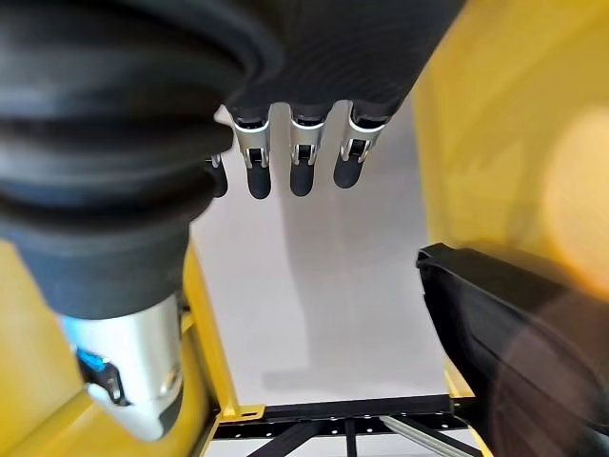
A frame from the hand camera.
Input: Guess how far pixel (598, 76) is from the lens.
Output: I'd estimate 12.0 cm.
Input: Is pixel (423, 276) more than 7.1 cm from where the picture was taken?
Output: Yes
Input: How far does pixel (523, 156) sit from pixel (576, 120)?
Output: That's roughly 2.6 cm.
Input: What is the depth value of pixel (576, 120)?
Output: Looks like 13.1 cm.
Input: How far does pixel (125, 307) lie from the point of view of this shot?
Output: It's about 6.4 cm away.
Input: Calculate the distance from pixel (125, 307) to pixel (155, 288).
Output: Straight line: 0.7 cm.
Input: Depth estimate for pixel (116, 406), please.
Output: That's 7.9 cm.
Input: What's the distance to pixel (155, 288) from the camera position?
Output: The camera is 6.6 cm from pixel (155, 288).
